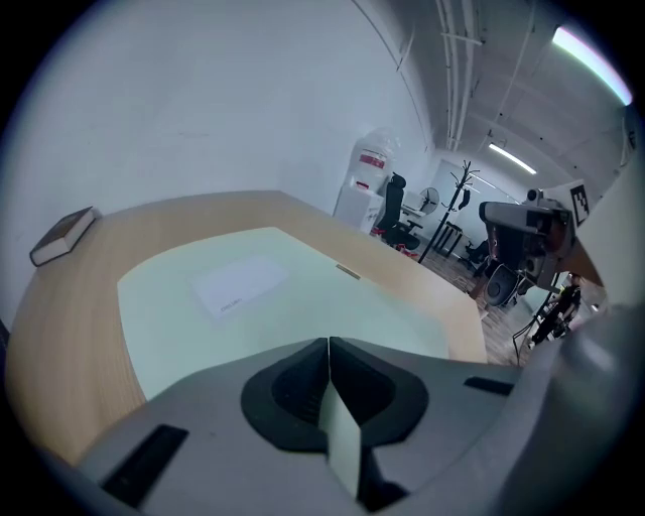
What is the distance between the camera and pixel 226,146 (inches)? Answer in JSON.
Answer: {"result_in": 18.4}
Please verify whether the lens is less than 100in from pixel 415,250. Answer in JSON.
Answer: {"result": false}
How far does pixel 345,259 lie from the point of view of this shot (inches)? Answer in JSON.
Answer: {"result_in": 14.6}
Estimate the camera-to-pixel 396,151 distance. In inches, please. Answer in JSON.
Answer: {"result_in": 38.5}
